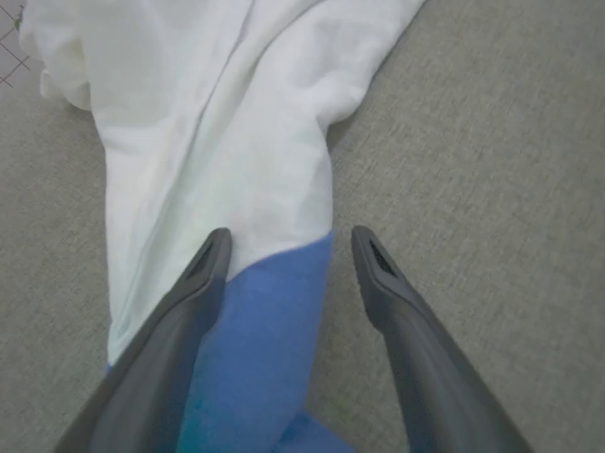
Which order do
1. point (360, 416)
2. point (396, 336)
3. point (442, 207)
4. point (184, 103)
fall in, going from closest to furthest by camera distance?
point (396, 336) < point (360, 416) < point (442, 207) < point (184, 103)

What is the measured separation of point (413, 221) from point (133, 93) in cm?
14.1

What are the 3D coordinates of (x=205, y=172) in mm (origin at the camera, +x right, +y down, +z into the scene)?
(-44, -25, 134)

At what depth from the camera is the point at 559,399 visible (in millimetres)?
96

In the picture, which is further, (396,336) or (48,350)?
(48,350)

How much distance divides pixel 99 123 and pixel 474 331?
18.2cm

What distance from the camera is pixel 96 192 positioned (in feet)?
0.43

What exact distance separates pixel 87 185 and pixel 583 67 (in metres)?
0.23

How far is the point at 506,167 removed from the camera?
12.1 cm

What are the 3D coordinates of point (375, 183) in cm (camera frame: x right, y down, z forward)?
(2.8, -1.7, 12.2)

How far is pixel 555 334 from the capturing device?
10.1 cm

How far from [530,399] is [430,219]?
62 mm

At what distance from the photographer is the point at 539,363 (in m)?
0.10

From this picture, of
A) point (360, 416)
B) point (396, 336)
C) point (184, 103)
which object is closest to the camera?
point (396, 336)

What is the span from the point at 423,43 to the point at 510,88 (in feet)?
0.14

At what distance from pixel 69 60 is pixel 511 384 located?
0.22 meters

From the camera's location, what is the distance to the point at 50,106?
15.7 centimetres

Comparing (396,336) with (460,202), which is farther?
(460,202)

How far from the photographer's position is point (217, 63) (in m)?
0.14

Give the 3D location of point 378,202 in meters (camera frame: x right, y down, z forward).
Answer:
(0.028, -0.009, 0.119)

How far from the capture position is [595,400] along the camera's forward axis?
0.312ft

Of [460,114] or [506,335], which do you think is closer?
[506,335]

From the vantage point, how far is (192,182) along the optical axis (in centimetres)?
13.3
